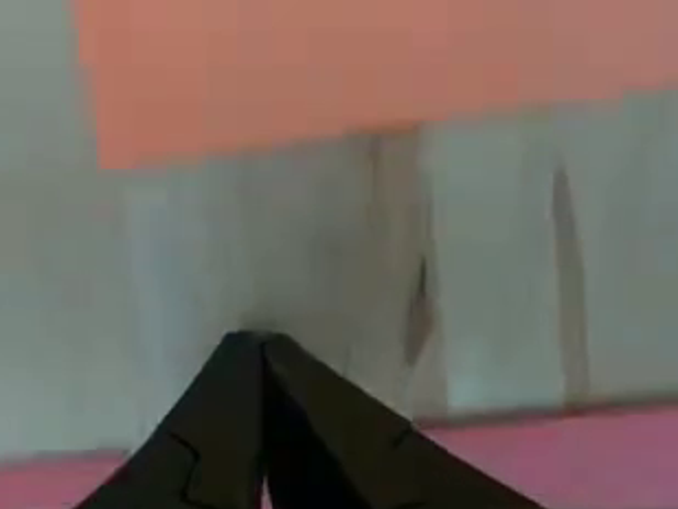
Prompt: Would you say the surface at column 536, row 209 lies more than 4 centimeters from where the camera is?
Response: Yep

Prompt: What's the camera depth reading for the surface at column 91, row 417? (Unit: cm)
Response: In camera coordinates, the surface at column 91, row 417 has a depth of 10.4 centimeters.

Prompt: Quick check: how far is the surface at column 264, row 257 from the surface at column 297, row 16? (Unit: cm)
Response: The vector from the surface at column 264, row 257 to the surface at column 297, row 16 has a length of 3.2 centimeters.

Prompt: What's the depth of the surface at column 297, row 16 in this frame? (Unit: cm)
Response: The scene depth at the surface at column 297, row 16 is 9.1 centimeters.

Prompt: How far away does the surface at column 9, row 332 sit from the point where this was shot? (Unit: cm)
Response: The surface at column 9, row 332 is at a depth of 9.9 centimeters.

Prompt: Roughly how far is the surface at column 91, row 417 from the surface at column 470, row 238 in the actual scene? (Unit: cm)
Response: The Euclidean distance from the surface at column 91, row 417 to the surface at column 470, row 238 measures 6.1 centimeters.

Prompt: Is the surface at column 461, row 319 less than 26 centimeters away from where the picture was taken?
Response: Yep

